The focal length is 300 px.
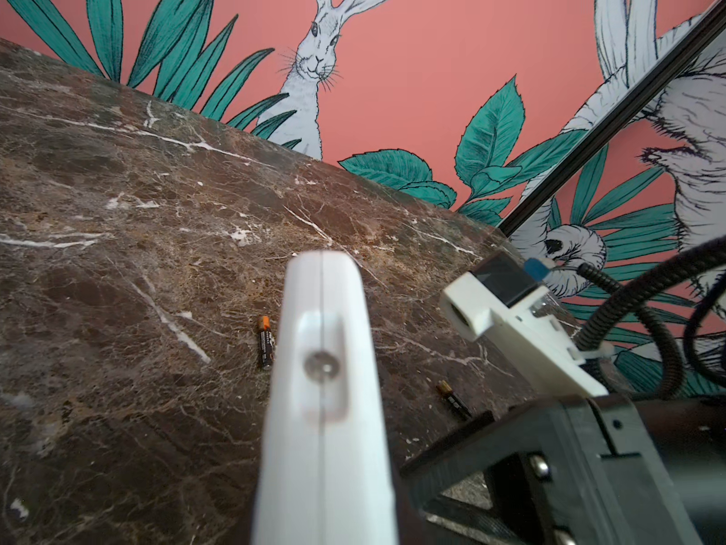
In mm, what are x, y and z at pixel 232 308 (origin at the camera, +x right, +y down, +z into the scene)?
(-115, 29, 256)

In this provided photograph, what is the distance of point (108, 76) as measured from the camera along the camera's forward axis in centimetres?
39.1

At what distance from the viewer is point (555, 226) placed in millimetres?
841

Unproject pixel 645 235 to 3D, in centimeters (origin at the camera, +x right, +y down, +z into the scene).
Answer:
(57.3, -7.3, 70.4)

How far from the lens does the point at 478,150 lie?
2.358 ft

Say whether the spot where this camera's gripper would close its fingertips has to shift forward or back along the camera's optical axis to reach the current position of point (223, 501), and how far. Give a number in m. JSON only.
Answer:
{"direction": "back", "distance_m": 0.033}

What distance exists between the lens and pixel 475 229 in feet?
2.499

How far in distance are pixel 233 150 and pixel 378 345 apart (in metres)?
0.324

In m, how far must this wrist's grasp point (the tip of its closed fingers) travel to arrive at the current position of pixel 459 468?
0.070

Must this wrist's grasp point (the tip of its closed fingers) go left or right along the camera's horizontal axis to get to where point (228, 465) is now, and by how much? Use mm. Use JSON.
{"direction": "left", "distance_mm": 72}

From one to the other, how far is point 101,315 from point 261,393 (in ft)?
0.404

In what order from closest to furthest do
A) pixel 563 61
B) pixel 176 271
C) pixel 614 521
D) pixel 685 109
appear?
pixel 614 521
pixel 176 271
pixel 563 61
pixel 685 109

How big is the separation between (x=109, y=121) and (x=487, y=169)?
74.2 cm

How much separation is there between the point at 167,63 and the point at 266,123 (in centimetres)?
16.3

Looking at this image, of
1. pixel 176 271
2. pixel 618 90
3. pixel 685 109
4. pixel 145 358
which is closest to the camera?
pixel 145 358

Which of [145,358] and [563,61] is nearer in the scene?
[145,358]

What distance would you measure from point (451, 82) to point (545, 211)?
45.2 cm

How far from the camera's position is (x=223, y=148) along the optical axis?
1.330ft

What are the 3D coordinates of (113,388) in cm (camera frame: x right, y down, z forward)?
(-15.4, 6.7, 17.3)

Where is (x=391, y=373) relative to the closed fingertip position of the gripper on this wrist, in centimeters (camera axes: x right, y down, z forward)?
(3.8, 4.5, 21.8)

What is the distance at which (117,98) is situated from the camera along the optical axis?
350 mm

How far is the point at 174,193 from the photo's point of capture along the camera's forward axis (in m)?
0.301

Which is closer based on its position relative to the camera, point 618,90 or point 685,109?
point 685,109

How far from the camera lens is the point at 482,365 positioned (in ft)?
1.343

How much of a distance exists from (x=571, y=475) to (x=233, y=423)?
0.182 m

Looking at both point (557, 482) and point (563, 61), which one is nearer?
point (557, 482)

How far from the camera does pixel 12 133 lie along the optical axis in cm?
23.7
